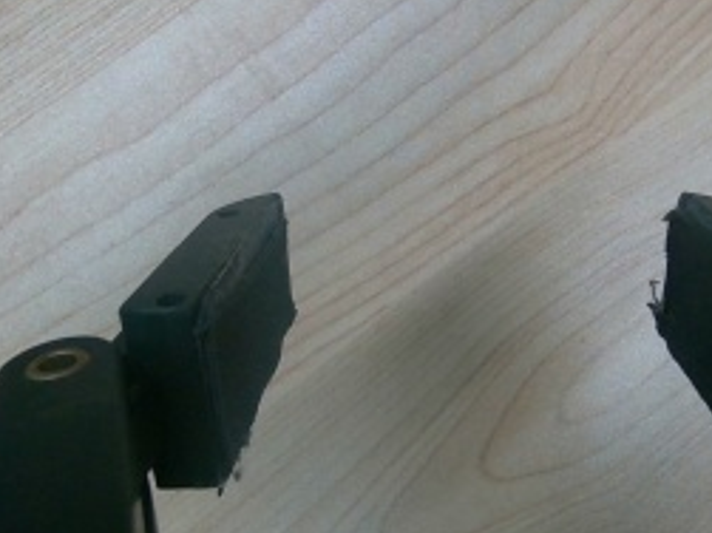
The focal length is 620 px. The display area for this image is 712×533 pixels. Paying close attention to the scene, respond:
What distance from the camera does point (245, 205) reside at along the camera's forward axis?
4.16 inches

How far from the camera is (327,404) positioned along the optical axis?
0.477 ft

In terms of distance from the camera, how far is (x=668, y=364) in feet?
0.444

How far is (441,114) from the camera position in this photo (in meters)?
0.145

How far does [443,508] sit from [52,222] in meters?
0.114

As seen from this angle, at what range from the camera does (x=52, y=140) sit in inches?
6.19

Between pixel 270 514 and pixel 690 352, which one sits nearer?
pixel 690 352

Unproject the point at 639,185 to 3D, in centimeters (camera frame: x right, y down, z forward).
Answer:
(6.7, -1.9, 13.8)

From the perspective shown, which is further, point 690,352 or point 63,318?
point 63,318

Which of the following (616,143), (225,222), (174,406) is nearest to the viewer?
(174,406)

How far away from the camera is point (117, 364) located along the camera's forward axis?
0.076 metres

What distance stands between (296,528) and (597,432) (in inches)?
2.86

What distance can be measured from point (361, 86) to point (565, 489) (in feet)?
0.348

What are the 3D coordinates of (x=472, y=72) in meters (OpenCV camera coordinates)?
(0.028, -0.047, 0.144)

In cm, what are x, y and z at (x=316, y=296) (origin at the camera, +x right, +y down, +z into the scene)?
(-0.9, 0.7, 14.7)

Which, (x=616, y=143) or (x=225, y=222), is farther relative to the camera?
(x=616, y=143)

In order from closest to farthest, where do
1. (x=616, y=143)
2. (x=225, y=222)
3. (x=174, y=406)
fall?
(x=174, y=406) → (x=225, y=222) → (x=616, y=143)

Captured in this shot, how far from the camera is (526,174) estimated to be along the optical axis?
14.2 cm

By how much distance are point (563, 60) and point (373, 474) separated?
108mm

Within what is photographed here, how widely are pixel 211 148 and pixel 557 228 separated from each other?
84 mm

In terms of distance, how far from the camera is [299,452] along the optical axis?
14.6 cm

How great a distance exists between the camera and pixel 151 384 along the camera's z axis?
0.078 metres

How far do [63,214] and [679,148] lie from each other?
0.484ft
